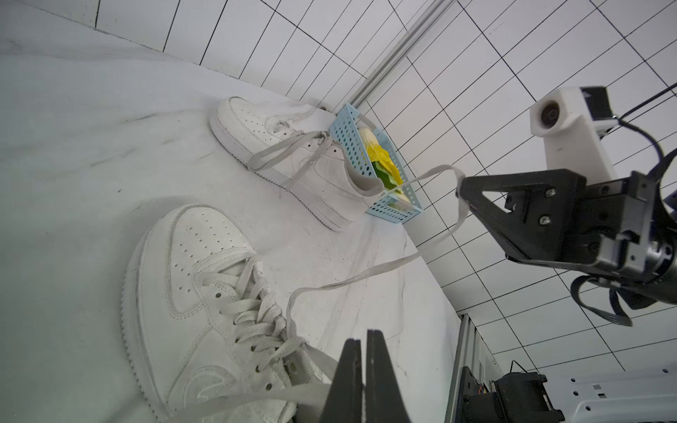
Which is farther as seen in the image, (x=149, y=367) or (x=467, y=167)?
(x=467, y=167)

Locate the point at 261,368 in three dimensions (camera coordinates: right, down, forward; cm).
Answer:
(-5.3, 8.7, 14.1)

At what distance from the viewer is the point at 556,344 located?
1.942 feet

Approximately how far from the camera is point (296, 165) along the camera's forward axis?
0.359 m

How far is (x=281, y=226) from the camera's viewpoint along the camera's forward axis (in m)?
0.356

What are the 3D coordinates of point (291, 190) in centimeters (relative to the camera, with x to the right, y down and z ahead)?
(-9.6, -3.4, 39.0)

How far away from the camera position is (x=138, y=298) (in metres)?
0.166

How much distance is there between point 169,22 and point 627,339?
1035 mm

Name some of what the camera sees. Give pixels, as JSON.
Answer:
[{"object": "grey flat lace", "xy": [366, 271]}]

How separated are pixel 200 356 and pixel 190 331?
0.018 meters

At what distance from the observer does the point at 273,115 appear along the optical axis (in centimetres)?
48.3

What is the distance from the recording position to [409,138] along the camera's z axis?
704 millimetres

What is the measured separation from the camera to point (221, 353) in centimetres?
15.4

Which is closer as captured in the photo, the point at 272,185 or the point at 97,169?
the point at 97,169

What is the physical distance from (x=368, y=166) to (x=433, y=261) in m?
0.381

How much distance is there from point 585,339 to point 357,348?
0.769m

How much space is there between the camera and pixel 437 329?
1.807ft

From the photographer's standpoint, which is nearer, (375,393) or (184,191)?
(375,393)
